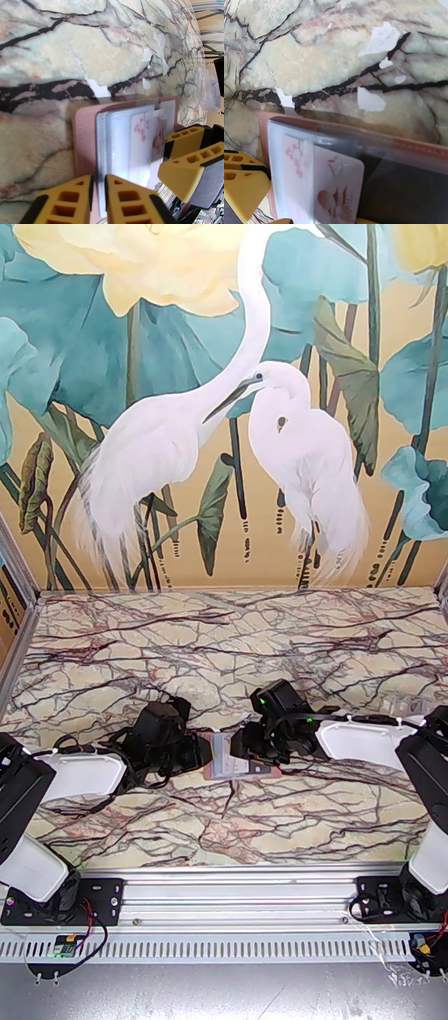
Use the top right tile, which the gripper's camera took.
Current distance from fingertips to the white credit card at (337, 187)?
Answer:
~1.7 centimetres
